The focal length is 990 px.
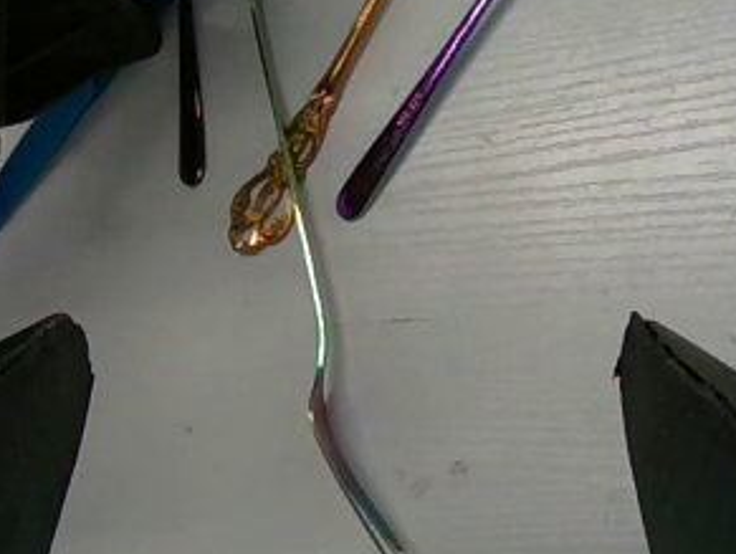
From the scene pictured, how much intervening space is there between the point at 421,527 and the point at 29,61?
0.670 feet

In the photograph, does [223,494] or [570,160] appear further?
[223,494]

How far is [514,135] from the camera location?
328 mm

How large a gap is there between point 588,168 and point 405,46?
7.9 centimetres

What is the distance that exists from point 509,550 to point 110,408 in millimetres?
163

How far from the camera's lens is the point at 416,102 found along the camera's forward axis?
1.105ft

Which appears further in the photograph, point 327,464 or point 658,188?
point 327,464

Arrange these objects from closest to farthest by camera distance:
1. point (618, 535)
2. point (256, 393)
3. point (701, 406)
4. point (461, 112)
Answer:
point (701, 406) → point (618, 535) → point (461, 112) → point (256, 393)

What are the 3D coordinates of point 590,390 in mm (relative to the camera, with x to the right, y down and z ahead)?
(70, 36, 313)

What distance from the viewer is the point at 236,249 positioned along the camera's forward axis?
367mm

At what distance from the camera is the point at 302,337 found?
355mm

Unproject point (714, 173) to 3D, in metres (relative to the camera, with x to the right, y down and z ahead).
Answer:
(0.107, -0.032, 0.302)

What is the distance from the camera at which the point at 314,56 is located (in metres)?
0.361

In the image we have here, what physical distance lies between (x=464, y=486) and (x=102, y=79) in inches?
8.28

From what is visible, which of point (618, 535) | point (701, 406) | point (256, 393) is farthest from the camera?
point (256, 393)

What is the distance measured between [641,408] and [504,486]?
19.1 cm

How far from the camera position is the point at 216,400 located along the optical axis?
367 millimetres

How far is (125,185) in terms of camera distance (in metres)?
0.391

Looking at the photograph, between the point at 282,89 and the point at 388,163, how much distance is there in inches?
2.11

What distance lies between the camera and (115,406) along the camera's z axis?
38.5 cm

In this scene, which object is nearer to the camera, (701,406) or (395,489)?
(701,406)

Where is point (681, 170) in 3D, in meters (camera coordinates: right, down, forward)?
(0.098, -0.033, 0.306)

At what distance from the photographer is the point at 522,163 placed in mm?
327
